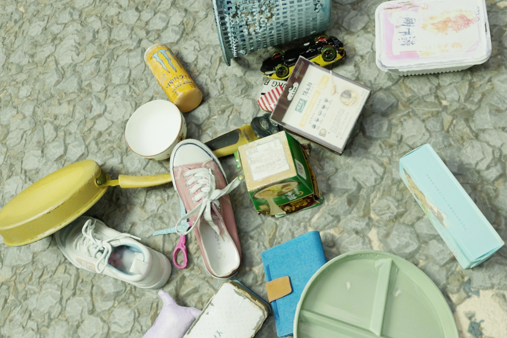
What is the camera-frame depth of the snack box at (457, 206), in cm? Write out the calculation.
Edges: (411, 150), (487, 259)
Physical size across the line of sight ≈ 18.8 cm
Size in the image = sqrt((487 - 411)^2 + (259 - 150)^2) = 133 px
Focal length ≈ 430 px
Depth = focal length * physical size / size in the image = 430 * 18.8 / 133 = 60.8 cm
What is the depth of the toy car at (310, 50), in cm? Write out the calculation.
Edges: (261, 71), (343, 43)
Physical size across the line of sight ≈ 15.6 cm
Size in the image = sqrt((343 - 261)^2 + (71 - 43)^2) = 87 px
Depth = focal length * physical size / size in the image = 430 * 15.6 / 87 = 77.1 cm
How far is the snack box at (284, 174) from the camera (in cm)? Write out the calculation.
Edges: (265, 137), (292, 212)
Physical size across the line of sight ≈ 12.7 cm
Size in the image = sqrt((292 - 265)^2 + (212 - 137)^2) = 80 px
Depth = focal length * physical size / size in the image = 430 * 12.7 / 80 = 68.3 cm
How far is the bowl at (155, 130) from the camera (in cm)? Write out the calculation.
Edges: (124, 130), (187, 130)
Physical size across the line of sight ≈ 11.5 cm
Size in the image = 187 - 124 = 63 px
Depth = focal length * physical size / size in the image = 430 * 11.5 / 63 = 78.5 cm
